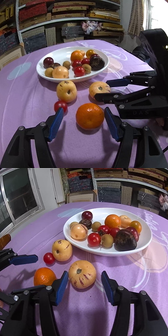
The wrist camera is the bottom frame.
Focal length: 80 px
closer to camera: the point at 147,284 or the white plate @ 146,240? The point at 147,284
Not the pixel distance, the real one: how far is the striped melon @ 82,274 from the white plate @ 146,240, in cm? 16.1 centimetres
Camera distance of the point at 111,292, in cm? 7.3 centimetres
